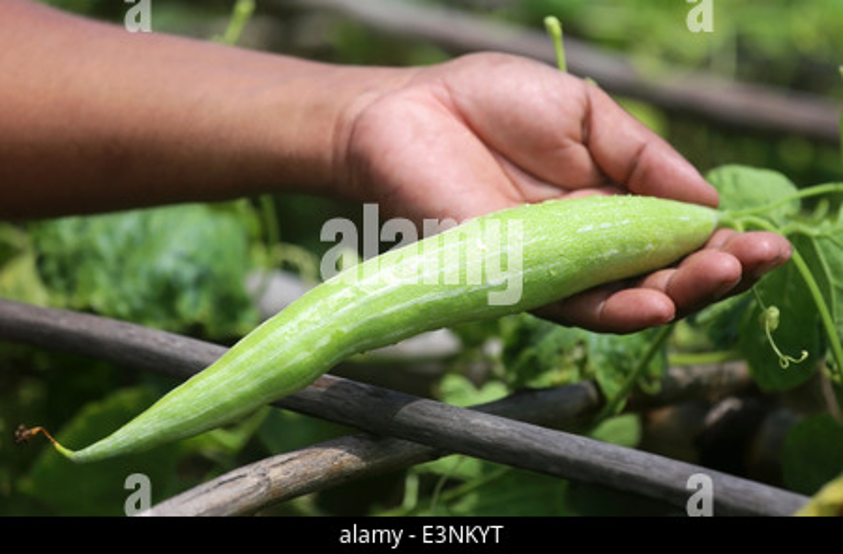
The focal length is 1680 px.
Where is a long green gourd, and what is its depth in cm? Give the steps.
Position in the image: (422, 304)
Endpoints: (29, 433), (709, 208)
Size in pixels = √((709 − 29)² + (433 − 208)²) = 716 px
Real size ≈ 30.0 cm
Distance from the camera = focal length × real size / size in pixels = 1680 × 30.0 / 716 = 70.4 cm
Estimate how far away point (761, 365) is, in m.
0.819
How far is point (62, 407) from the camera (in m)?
1.040
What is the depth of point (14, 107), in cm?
86.6
